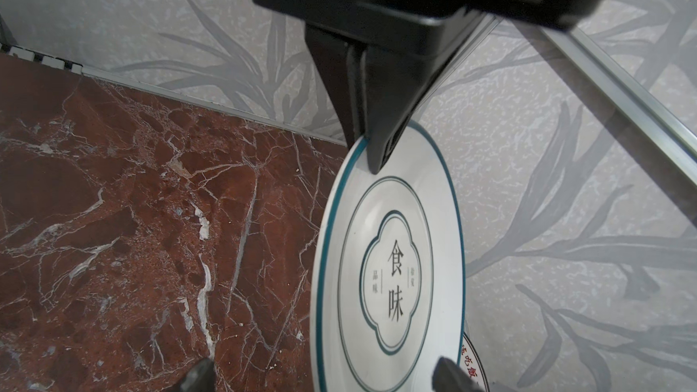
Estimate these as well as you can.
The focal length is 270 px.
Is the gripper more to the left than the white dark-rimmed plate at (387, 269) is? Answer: yes
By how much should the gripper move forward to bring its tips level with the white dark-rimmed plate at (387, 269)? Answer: That'd be 81 millimetres.
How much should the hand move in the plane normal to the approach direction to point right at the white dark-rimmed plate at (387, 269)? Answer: Move the gripper 46 millimetres right and 20 millimetres down.
